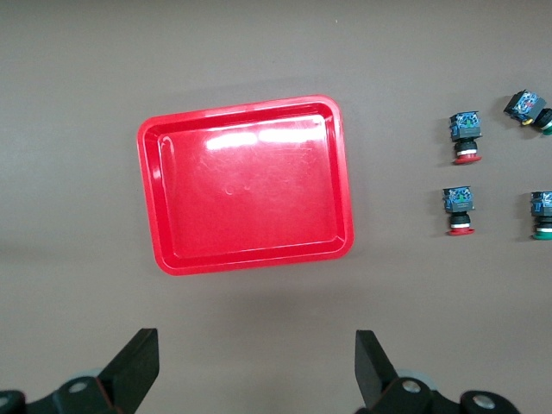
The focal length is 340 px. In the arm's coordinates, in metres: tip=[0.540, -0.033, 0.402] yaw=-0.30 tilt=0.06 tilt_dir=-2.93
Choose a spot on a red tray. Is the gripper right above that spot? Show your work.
Red tray: pixel (246, 181)
Where the gripper would land: (285, 218)
Error right in the picture ~ -0.066 m
Error up in the picture ~ 0.064 m
Picture right, in the arm's axes = (cos(yaw), sin(yaw)) = (cos(-0.30), sin(-0.30)) = (0.955, -0.296)
Picture up, in the arm's axes = (-sin(yaw), cos(yaw)) = (0.296, 0.955)
Move = error right * picture right + error up * picture up = -0.066 * (0.955, -0.296) + 0.064 * (0.296, 0.955) = (-0.044, 0.081) m
New position = tip + move = (0.540, -0.033) + (-0.044, 0.081) = (0.496, 0.048) m
Distance to move = sqrt((-0.044)**2 + 0.081**2) = 0.092 m
Lined up (within 0.02 m)? 0.092 >= 0.02, so no
